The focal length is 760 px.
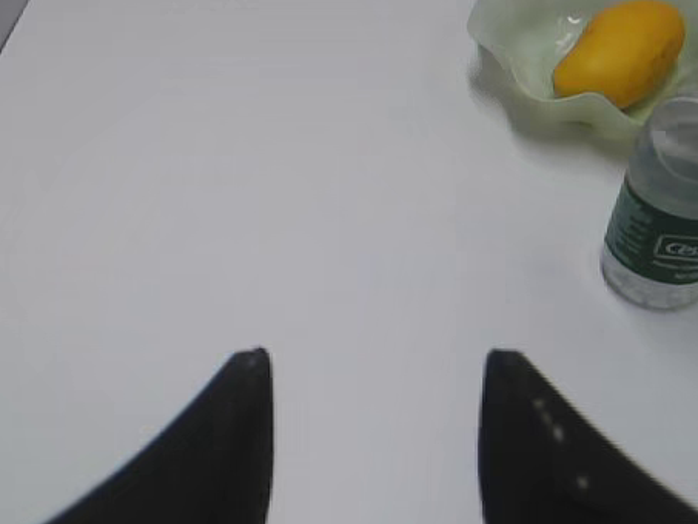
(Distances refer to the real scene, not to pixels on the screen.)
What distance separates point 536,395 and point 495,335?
0.316 metres

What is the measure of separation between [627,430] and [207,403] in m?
0.323

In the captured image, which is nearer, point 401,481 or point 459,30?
point 401,481

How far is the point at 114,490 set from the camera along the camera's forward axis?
8.1 centimetres

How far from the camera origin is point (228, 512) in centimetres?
9.3

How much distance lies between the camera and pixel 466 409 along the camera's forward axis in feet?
1.264

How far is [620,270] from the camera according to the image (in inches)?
16.26

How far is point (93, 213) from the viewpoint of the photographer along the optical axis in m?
0.475

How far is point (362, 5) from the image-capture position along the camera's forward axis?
2.051 feet

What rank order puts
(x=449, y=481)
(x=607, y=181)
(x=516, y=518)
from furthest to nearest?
(x=607, y=181), (x=449, y=481), (x=516, y=518)

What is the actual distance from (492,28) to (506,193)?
0.141m

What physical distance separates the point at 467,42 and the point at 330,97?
0.127 metres

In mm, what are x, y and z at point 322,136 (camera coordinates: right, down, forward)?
(-18, -87, 519)

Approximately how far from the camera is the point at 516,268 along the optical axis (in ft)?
1.447

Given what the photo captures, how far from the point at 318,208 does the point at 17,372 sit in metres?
0.191

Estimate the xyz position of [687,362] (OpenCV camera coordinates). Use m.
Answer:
(0.176, 0.052, 0.400)

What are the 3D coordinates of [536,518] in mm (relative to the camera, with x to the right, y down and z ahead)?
(21, 29, 89)

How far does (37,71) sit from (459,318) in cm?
37.5

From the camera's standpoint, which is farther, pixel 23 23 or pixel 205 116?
pixel 23 23

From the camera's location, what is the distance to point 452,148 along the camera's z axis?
0.509 meters

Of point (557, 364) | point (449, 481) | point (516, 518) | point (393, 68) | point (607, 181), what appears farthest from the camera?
point (393, 68)

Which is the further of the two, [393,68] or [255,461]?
[393,68]

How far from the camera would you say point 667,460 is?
0.367m
